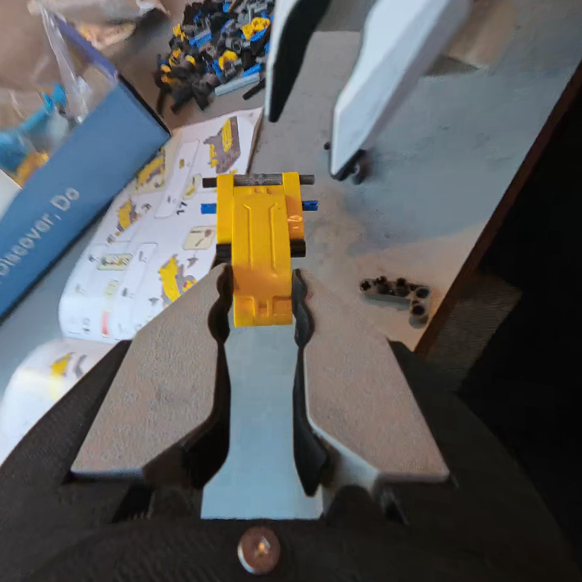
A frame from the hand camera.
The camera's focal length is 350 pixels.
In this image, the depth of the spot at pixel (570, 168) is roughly 26 cm.
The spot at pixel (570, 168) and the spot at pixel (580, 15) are 10 cm apart.
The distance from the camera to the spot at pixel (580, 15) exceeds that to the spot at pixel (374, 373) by 10 cm.
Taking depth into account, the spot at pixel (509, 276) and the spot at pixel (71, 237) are 36 cm apart.
